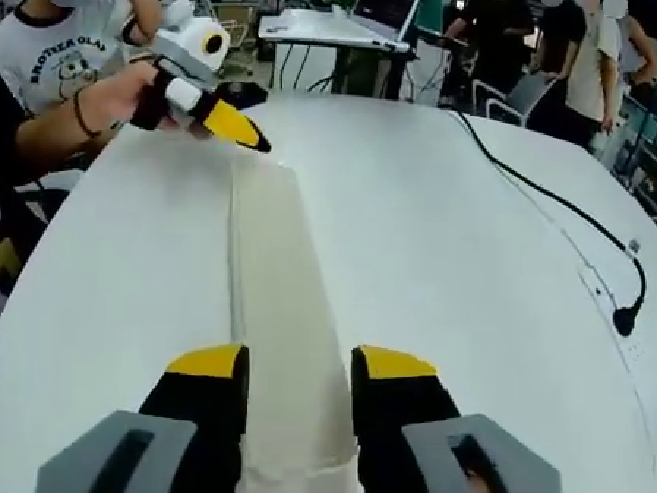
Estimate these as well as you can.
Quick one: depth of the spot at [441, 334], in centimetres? 20.9
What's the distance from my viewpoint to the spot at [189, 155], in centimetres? 31.6
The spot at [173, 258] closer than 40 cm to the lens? yes
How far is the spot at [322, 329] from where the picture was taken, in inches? 7.7
